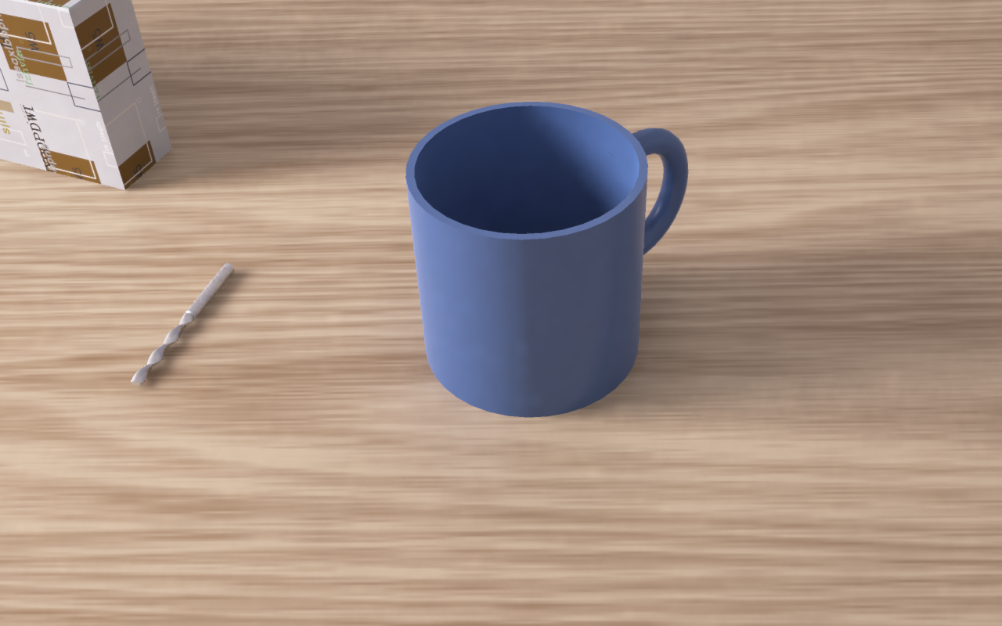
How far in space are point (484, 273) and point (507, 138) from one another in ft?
0.257

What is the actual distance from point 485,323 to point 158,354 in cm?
14.2

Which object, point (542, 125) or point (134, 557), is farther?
point (542, 125)

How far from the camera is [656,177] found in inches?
21.07

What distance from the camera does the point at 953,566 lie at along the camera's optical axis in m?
0.368

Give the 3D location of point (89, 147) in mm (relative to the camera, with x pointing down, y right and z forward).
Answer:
(-77, -191, 534)

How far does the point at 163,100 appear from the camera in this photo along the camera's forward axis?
606 millimetres

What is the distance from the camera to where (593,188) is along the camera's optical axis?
0.443 metres

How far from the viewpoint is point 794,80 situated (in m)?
0.595

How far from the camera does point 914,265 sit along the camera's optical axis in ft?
1.575

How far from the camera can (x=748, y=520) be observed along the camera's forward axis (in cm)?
38.5

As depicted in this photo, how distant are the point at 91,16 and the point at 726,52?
323 millimetres

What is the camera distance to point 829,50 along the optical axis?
0.616 m

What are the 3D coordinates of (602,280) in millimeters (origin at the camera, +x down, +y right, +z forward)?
(-11, 34, 391)

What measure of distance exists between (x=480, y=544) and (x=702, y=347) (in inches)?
4.95

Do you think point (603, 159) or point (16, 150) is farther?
point (16, 150)

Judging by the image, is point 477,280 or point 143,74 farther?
point 143,74
